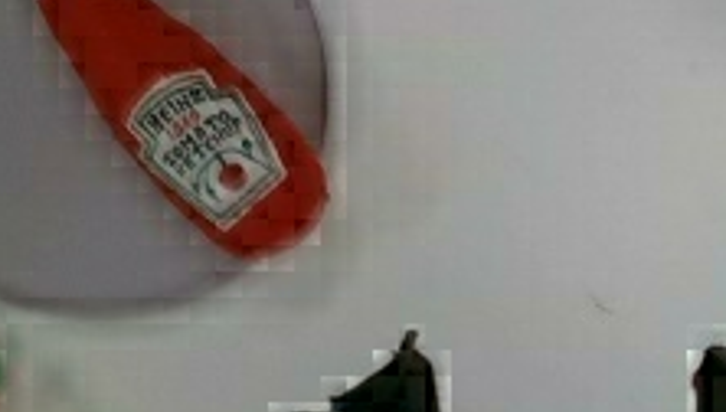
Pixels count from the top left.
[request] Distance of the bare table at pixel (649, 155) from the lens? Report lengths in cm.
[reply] 54.4
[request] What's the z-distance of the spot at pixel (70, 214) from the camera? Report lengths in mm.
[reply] 534
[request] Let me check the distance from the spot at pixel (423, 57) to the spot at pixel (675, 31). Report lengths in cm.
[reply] 13.8
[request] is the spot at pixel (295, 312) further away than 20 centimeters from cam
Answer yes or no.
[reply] Yes.
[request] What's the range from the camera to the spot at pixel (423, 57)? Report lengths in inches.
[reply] 21.5
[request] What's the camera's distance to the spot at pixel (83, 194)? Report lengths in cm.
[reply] 53.5
